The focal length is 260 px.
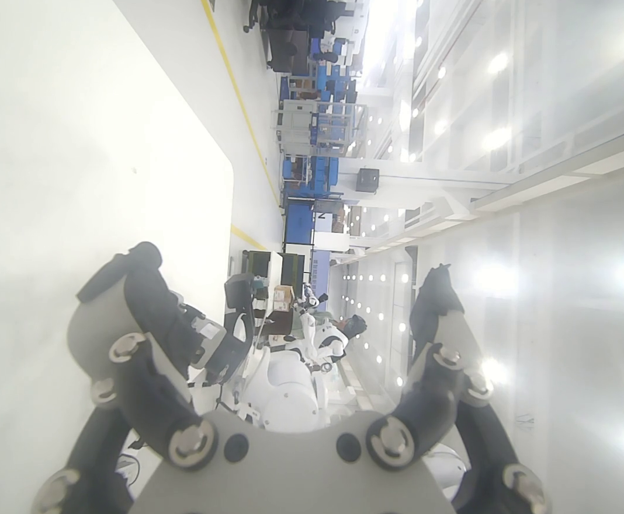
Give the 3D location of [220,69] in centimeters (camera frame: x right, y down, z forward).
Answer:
(-82.2, -166.0, 231.2)

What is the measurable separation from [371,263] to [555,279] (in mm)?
3636

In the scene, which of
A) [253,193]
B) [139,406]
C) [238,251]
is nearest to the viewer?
[139,406]

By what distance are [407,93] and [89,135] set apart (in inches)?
273.32

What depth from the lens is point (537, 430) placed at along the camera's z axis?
3821mm

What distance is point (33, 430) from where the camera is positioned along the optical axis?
0.234 metres

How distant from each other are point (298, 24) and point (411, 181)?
3.531 m

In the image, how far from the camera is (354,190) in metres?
5.964

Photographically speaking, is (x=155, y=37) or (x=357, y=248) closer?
(x=155, y=37)

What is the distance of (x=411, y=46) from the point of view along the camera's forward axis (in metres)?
5.539

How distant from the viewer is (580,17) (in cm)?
366.2

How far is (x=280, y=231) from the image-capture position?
6200 mm

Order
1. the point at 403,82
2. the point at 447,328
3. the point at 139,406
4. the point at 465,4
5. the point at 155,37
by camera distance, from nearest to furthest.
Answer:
the point at 139,406, the point at 447,328, the point at 155,37, the point at 465,4, the point at 403,82

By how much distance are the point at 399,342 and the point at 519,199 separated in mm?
3455

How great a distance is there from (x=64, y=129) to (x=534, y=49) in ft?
19.883

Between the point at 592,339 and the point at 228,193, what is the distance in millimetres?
4991

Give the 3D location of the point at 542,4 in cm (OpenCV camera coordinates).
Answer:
(330.2, -363.0, 401.7)

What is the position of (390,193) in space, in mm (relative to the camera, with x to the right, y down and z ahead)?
(1726, -1410, 5941)

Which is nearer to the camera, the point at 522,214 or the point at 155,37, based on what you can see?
the point at 155,37

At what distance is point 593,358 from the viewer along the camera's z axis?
353.8 centimetres

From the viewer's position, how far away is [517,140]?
4.488 metres

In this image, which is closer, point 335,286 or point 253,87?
point 253,87

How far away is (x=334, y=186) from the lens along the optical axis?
5.919 meters
